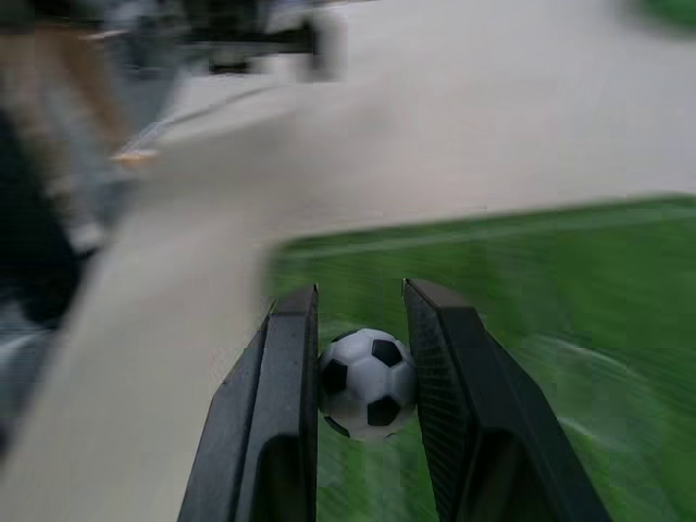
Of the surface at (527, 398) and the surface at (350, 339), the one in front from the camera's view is the surface at (527, 398).
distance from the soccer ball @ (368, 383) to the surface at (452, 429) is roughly 20 millimetres
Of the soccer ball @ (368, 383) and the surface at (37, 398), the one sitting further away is the surface at (37, 398).
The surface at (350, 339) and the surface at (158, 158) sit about 296 millimetres from each other.
